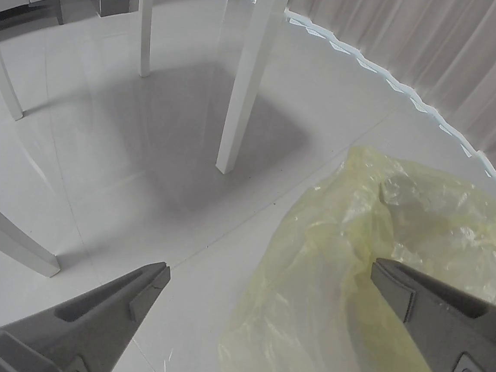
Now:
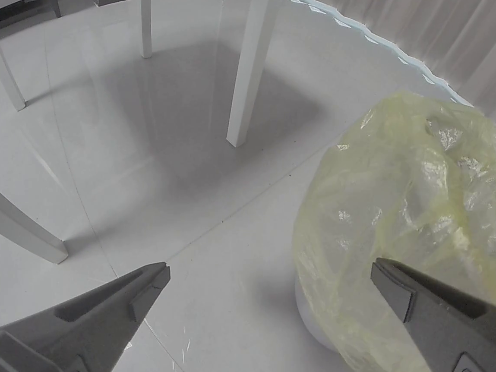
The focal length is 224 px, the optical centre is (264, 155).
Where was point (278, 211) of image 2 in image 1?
[261, 238]
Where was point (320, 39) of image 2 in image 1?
[314, 65]
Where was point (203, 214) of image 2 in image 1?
[189, 238]
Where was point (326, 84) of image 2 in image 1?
[317, 112]
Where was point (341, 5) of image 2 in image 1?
[337, 29]
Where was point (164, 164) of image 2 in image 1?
[155, 187]
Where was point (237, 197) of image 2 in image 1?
[223, 223]
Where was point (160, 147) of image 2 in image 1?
[152, 170]
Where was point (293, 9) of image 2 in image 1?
[291, 31]
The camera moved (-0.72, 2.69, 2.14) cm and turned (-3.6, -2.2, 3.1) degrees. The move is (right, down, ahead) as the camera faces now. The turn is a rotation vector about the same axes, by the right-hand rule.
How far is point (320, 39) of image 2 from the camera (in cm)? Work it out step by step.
In image 1: (314, 65)
Lens distortion: too large to triangulate
Depth by eye ≈ 87.9 cm
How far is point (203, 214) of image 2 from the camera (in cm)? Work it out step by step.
In image 1: (189, 238)
Lens distortion: too large to triangulate
Depth by eye ≈ 31.4 cm
